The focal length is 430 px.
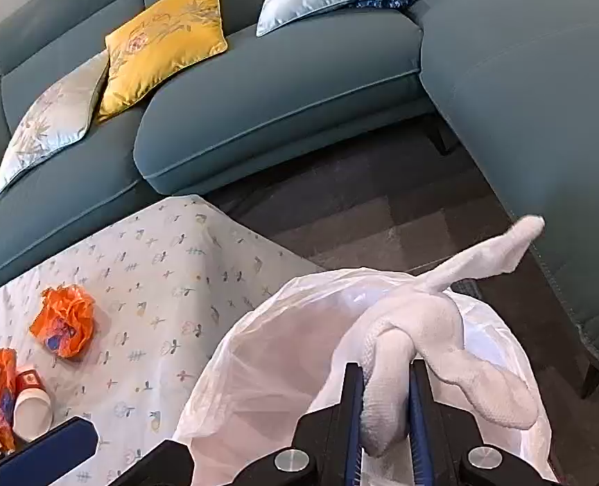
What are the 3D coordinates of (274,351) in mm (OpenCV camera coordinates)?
(-22, 88, 344)

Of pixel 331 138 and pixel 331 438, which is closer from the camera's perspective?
pixel 331 438

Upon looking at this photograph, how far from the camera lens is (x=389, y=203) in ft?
3.47

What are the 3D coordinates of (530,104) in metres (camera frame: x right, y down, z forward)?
(0.311, -0.199, 0.512)

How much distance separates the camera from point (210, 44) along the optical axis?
40.18 inches

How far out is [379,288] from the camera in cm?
32.0

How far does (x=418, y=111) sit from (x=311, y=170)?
1.233ft

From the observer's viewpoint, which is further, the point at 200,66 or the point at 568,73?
the point at 200,66

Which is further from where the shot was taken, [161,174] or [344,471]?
[161,174]

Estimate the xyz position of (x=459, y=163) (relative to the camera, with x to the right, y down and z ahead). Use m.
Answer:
(0.415, -0.216, 1.061)

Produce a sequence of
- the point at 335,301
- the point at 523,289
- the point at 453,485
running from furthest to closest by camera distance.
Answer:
the point at 523,289 > the point at 335,301 > the point at 453,485

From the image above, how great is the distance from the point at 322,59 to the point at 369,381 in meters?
0.89

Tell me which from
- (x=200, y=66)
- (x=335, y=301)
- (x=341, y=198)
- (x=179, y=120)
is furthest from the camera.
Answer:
(x=341, y=198)

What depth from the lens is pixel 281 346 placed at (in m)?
0.35

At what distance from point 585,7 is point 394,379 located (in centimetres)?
93.5

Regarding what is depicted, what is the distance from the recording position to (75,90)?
112.1 cm

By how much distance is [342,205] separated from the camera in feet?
3.66

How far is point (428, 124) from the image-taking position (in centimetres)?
109.5

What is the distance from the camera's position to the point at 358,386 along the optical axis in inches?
4.18

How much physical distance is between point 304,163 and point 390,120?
14.07 inches

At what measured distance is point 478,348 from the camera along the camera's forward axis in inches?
10.84

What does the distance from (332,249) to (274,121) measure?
1.089 feet
